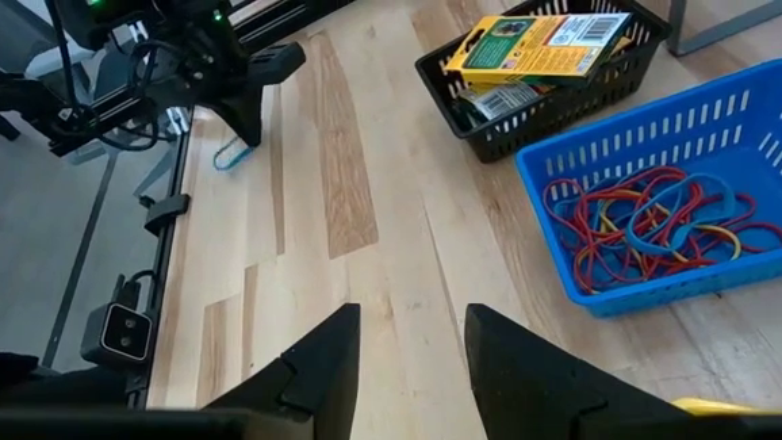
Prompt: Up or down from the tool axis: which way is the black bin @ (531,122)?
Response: up

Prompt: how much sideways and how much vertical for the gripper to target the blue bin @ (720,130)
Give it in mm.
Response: 207 mm to the right, then 28 mm up

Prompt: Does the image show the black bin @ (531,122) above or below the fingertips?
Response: above

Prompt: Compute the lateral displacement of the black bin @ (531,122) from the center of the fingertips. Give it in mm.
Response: 107 mm to the right

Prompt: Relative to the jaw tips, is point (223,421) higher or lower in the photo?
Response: lower

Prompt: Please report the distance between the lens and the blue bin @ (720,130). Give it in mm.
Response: 271 mm

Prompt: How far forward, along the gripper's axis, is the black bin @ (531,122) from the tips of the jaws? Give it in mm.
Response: 241 mm

